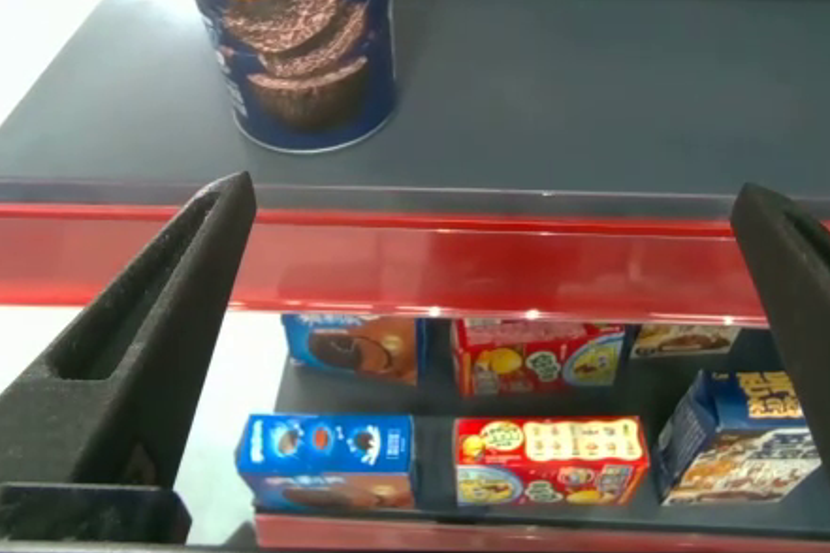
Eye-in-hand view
Give an estimate of the overall length of the snack box near (542, 461). I need it in millimeters. Return JSON. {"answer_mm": 146}
